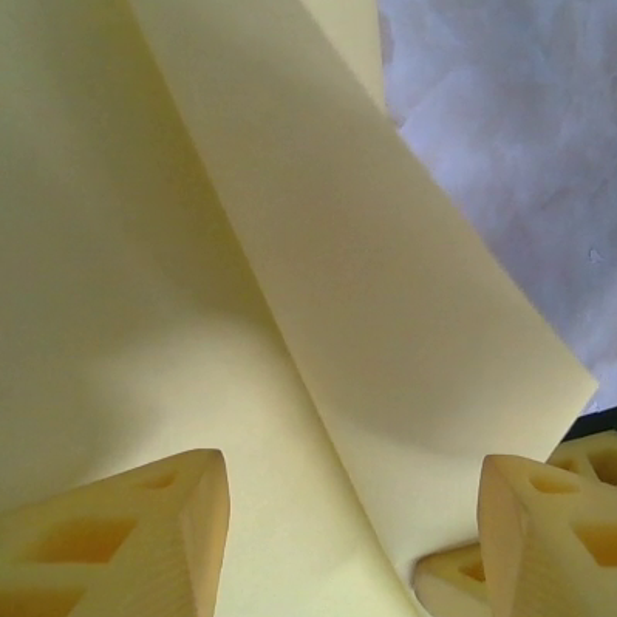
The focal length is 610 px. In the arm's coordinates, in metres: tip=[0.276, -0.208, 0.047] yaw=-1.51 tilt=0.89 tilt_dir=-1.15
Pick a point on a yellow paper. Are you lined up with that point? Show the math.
Yellow paper: at (82, 330)
Spot straight below the gripper: (218, 420)
Error right in the picture ≈ -0.025 m
Error up in the picture ≈ 0.023 m
Picture right, in the arm's axes = (cos(yaw), sin(yaw)) = (cos(-1.51), sin(-1.51)) = (0.061, -0.998)
Picture up, in the arm's axes = (-sin(yaw), cos(yaw)) = (0.998, 0.061)
Move = error right * picture right + error up * picture up = -0.025 * (0.061, -0.998) + 0.023 * (0.998, 0.061) = (0.021, 0.026) m
Target = tip + move = (0.276, -0.208) + (0.021, 0.026) = (0.297, -0.182) m
Distance to move = sqrt(0.021^2 + 0.026^2) = 0.033 m
Lined up (within 0.02 m)? 0.033 >= 0.02, so no
